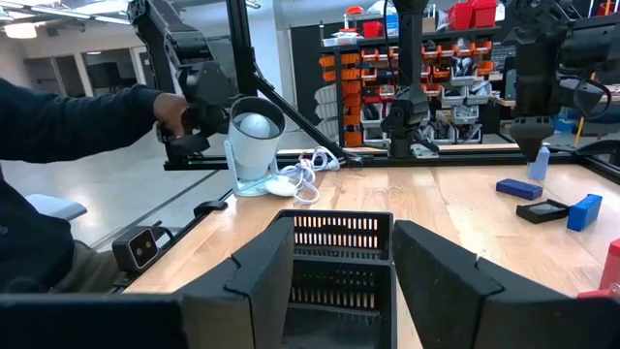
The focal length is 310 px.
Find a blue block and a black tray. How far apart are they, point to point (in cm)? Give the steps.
Blue block: at (584, 209), depth ≈ 40.9 cm
Black tray: at (345, 234), depth ≈ 41.9 cm
Difference across the image ≈ 31.7 cm
Depth difference = 41.9 - 40.9 = 1.0 cm
Total distance = √(difference across the image² + depth difference²) = √(31.7² + 1.0²) = 31.7 cm
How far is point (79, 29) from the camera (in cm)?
471.0
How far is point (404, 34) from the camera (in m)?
0.647
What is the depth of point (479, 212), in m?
0.494
